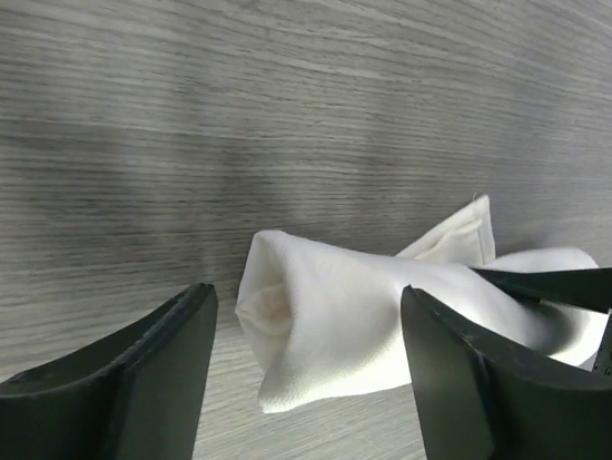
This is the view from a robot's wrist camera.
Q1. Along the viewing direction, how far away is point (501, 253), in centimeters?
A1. 26.3 cm

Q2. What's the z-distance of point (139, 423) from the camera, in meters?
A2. 0.083 m

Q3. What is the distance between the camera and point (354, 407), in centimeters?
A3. 23.5 cm

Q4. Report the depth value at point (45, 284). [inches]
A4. 5.1 in

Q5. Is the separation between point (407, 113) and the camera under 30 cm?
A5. yes

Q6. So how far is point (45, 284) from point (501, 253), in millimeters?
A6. 238 mm

